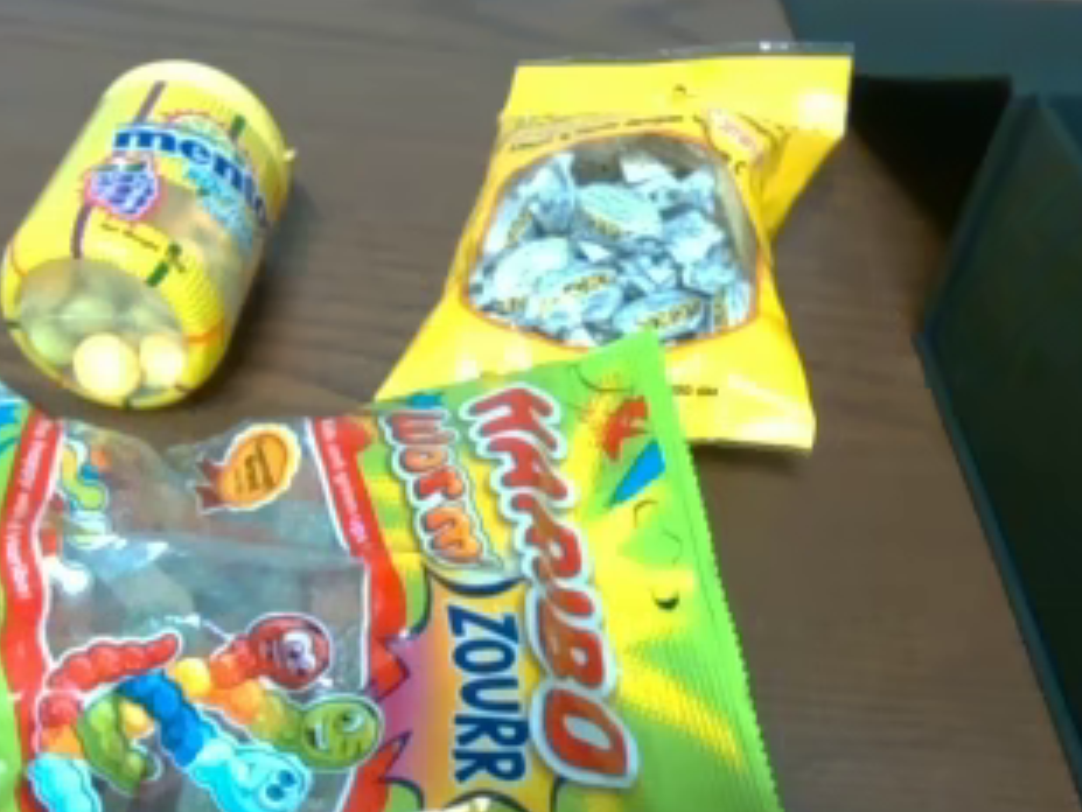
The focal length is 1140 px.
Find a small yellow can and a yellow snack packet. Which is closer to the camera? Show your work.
Small yellow can: at (138, 243), depth ≈ 26.8 cm
Yellow snack packet: at (660, 152), depth ≈ 33.2 cm
Compare the depths: 26.8 < 33.2
Closer: small yellow can
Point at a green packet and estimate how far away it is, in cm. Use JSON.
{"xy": [302, 656], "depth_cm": 23.1}
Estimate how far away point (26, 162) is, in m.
0.380
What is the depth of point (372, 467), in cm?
26.5
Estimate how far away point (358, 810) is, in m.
0.215
